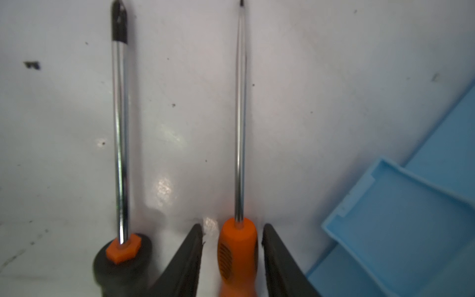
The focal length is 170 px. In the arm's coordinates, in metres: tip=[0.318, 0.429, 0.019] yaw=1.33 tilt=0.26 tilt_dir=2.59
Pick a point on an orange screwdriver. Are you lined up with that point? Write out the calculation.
Orange screwdriver: pixel (238, 253)
Where the gripper would land: (229, 235)
Error right in the image ≈ 0.004 m
Error up in the image ≈ 0.001 m
Image right, in the arm's axes = (cos(yaw), sin(yaw)) = (cos(1.33), sin(1.33)) = (0.238, 0.971)
Image up, in the arm's axes = (-sin(yaw), cos(yaw)) = (-0.971, 0.238)
Move = error right × image right + error up × image up = 0.004 × (0.238, 0.971) + 0.001 × (-0.971, 0.238) = (0.000, 0.004) m
Target = tip + move = (0.318, 0.429) + (0.000, 0.004) = (0.318, 0.433) m
Length of the move = √(0.000² + 0.004²) = 0.004 m
Lined up (within 0.02 m)? 0.004 < 0.02, so yes
